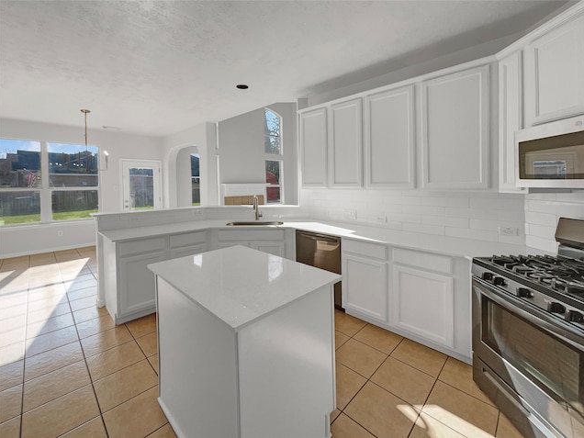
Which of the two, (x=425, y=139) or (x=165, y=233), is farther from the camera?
(x=165, y=233)

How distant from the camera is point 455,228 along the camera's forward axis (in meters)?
2.63

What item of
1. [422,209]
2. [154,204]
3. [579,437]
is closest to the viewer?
[579,437]

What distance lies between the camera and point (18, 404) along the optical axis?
1.78m

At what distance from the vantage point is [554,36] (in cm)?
163

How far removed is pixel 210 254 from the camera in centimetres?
199

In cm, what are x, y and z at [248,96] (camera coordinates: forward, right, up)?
(395, -62, 173)

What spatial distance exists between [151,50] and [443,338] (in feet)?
11.6

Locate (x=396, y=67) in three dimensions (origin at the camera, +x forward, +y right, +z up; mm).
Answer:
(2988, 1112, 1618)

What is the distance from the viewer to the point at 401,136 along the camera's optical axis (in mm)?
2648

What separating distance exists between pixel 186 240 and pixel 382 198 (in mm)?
2308

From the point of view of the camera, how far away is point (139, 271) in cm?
285

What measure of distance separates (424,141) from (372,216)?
1.07 meters

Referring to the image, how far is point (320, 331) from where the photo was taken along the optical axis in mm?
1389

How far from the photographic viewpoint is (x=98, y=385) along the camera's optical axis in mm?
1954

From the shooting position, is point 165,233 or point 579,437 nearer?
point 579,437

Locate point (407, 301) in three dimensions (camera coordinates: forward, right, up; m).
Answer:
(2.37, 0.98, -0.70)

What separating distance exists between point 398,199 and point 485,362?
5.58ft

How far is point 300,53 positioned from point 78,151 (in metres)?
5.91

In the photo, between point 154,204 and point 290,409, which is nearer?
point 290,409

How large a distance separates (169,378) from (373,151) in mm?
2573

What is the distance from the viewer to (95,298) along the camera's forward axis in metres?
3.41

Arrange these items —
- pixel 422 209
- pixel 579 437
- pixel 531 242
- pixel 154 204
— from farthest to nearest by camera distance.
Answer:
pixel 154 204 > pixel 422 209 > pixel 531 242 > pixel 579 437
